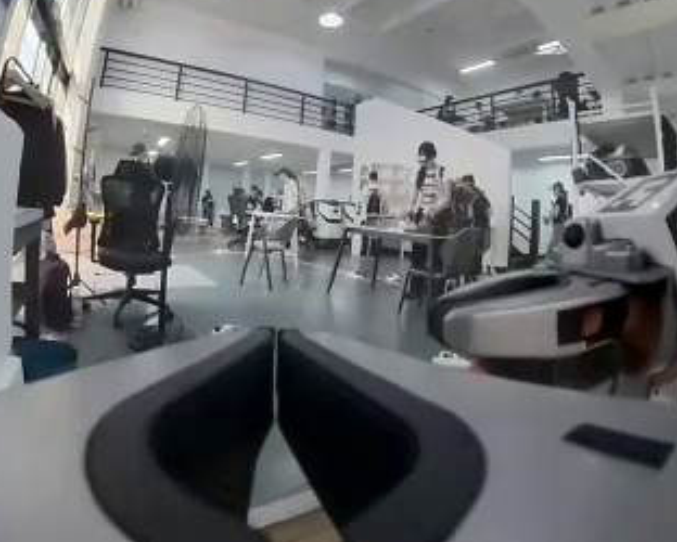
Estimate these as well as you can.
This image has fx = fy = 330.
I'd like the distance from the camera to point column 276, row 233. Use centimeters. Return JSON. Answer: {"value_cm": 346.9}
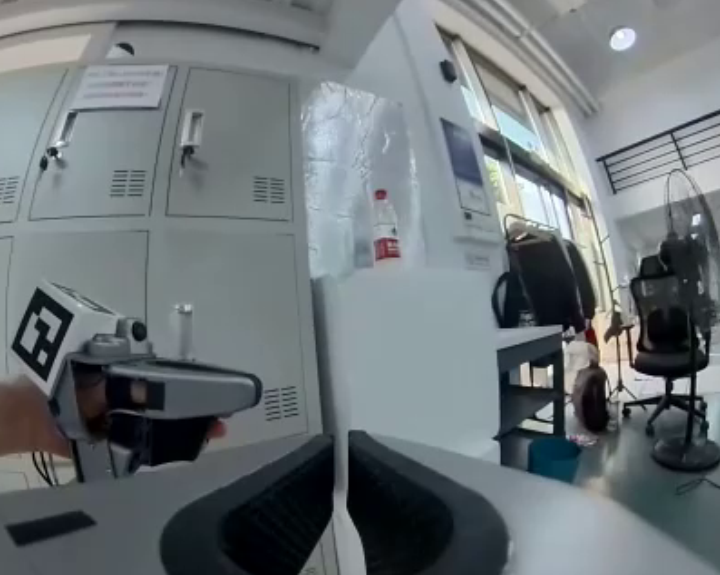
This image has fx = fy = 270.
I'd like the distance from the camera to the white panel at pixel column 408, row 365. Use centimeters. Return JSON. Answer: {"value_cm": 58.8}
